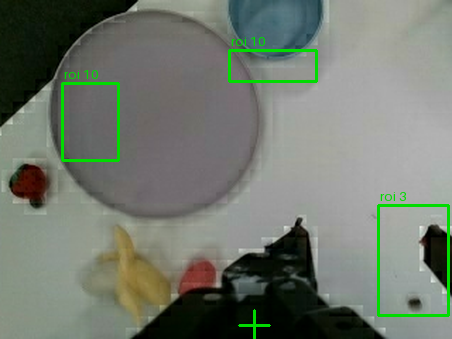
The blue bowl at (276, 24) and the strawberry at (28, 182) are 35.4 cm apart.
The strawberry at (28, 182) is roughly 4.3 cm across.
